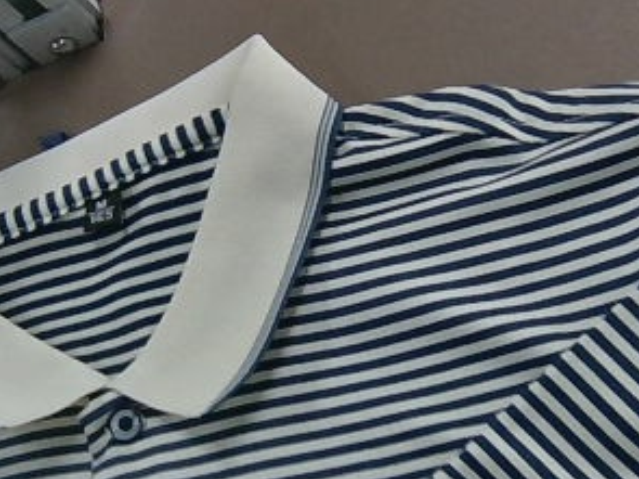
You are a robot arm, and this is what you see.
How far off is the spot at 343,460 from whoever took this picture?
Answer:
About 29.8cm.
Measure the spot at 566,399 to the spot at 310,477, straight line.
Answer:
About 8.1cm.
quick check: the spot at 87,211 or the spot at 479,363 closer to cam?
Answer:
The spot at 479,363.
the spot at 566,399 further than 49cm from cam
Answer:
No.
In this picture, how far from the camera is the spot at 618,63?
Answer:
About 31.5cm.
What's the depth to the spot at 310,477?
Answer:
About 30.0cm.
What's the depth of the spot at 213,170 in this frame?
Answer:
About 34.4cm.
